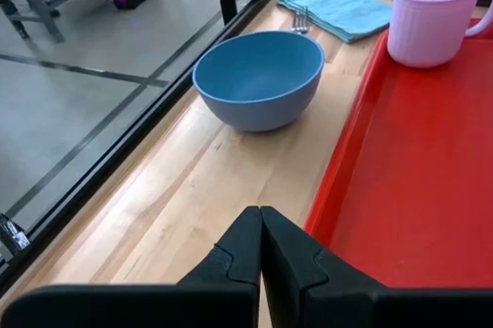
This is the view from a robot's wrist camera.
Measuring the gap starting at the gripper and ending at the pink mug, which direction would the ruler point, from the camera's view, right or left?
right
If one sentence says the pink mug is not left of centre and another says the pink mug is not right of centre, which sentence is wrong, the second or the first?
the second
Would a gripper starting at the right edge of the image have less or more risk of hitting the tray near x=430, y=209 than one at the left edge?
more
